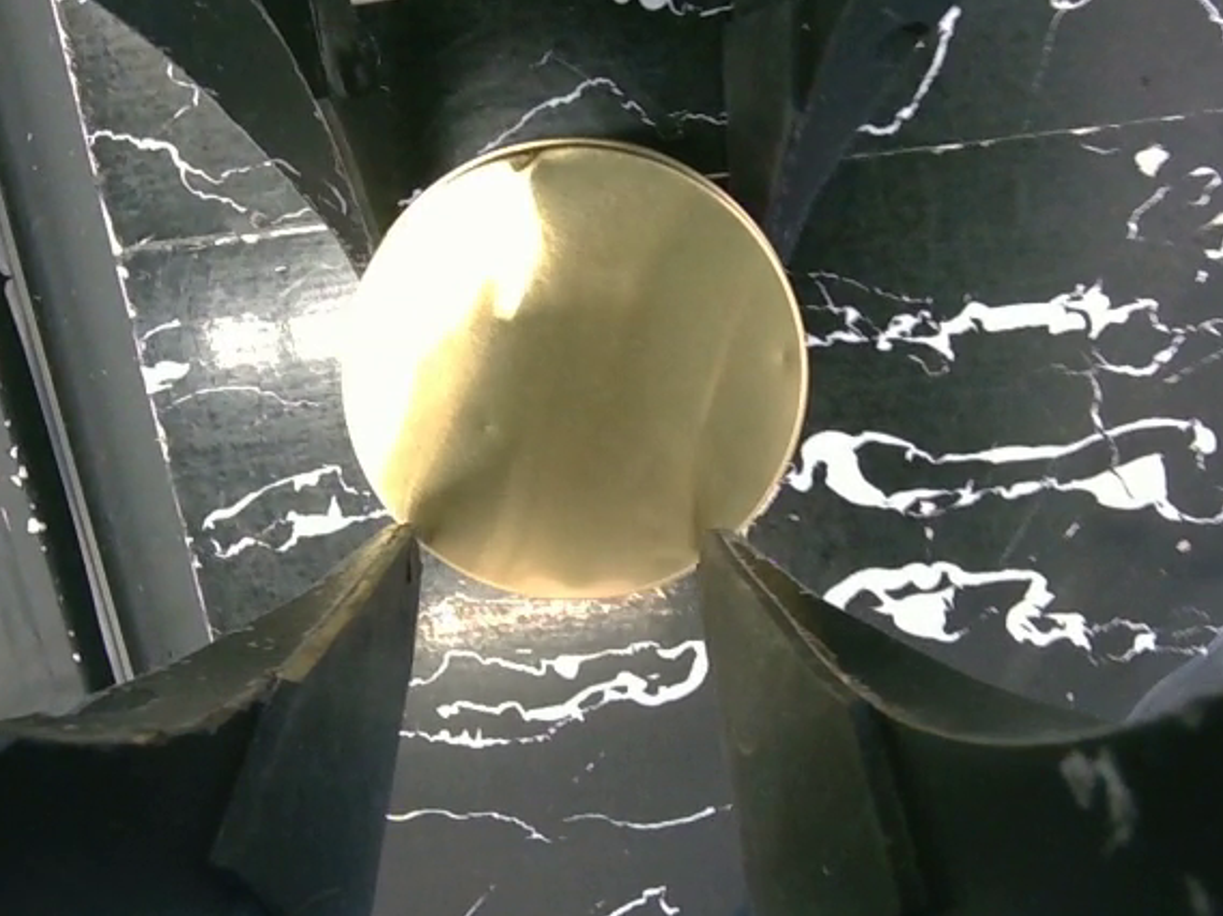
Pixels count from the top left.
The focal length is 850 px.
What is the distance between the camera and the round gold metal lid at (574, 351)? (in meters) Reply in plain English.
The z-distance from the camera to the round gold metal lid at (574, 351) is 0.145 meters.
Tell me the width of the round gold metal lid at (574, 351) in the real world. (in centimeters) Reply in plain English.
The breadth of the round gold metal lid at (574, 351) is about 8.0 centimeters.
